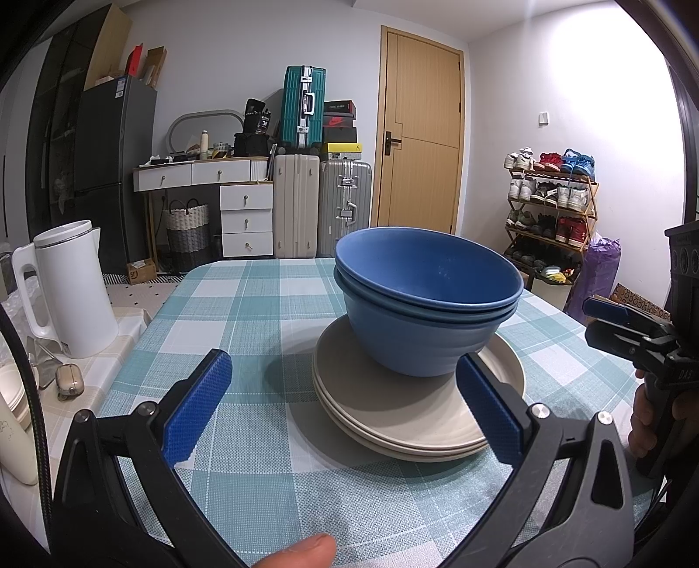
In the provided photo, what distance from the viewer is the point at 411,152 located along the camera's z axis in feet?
9.206

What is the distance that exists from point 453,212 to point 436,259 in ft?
10.682

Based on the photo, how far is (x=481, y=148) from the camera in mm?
2772

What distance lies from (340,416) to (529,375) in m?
0.283

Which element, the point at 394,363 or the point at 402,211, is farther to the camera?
the point at 402,211

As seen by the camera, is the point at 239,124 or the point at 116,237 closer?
the point at 116,237

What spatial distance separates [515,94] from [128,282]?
429.4cm

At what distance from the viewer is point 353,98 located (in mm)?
2401

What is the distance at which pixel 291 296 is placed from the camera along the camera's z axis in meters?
0.499

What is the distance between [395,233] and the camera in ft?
1.123

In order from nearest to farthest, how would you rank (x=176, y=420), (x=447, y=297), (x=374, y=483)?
(x=176, y=420), (x=374, y=483), (x=447, y=297)

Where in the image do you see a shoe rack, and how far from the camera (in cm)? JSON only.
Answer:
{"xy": [551, 206], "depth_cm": 155.9}

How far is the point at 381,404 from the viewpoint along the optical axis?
242mm

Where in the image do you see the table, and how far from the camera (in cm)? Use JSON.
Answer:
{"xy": [245, 315], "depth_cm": 41.6}

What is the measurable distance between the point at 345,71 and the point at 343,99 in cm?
35.5

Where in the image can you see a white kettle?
[66, 289]

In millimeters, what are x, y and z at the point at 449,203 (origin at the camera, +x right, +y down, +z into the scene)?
(1393, -865, 3153)

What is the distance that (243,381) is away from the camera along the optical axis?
27.1 centimetres

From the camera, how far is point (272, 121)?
2.124 m

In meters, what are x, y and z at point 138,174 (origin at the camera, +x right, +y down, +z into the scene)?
(-1.645, -0.779, 1.585)
